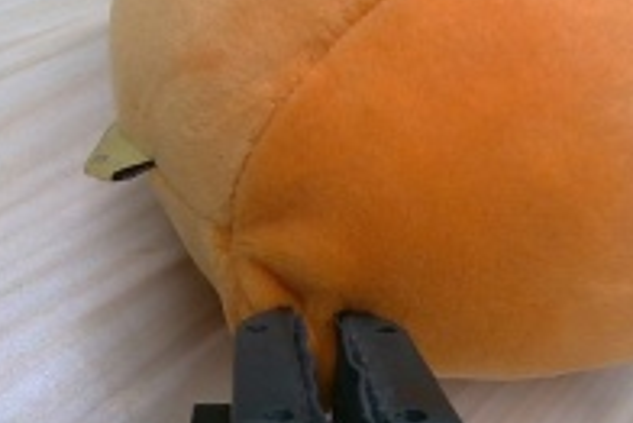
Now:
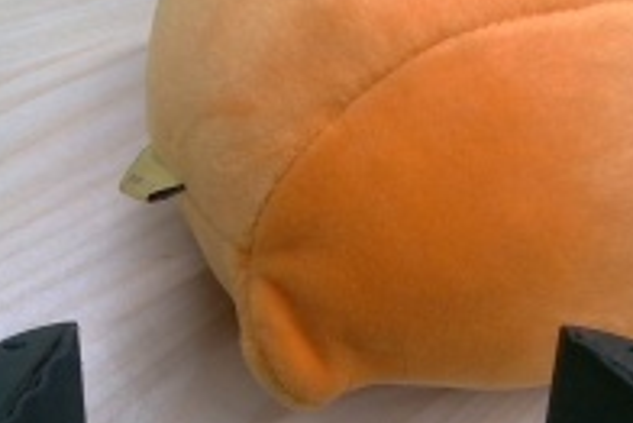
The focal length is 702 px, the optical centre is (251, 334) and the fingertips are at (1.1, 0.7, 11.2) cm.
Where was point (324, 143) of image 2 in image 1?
[307, 91]
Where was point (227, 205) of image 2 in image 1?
[201, 176]
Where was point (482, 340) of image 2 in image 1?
[502, 320]
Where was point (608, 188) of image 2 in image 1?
out of view
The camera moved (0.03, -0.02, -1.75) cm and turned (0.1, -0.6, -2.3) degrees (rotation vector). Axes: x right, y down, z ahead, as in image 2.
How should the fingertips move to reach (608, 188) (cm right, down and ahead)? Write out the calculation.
Same point in image 1: out of view, so can't triangulate
Depth by eye ≈ 10.9 cm
Right of the camera = (x - centre x) × depth / focal length = (608 - 251) × 10.9 / 702 = 5.5 cm
Down from the camera = (y - centre y) × depth / focal length = (188 - 334) × 10.9 / 702 = -2.3 cm
From the fingertips = (right, down, depth) - fingertips = (5.5, -2.3, 10.9) - (1.1, 0.7, 11.2) = (4.4, -3.0, -0.3) cm
Is that point where the fingertips would close? no
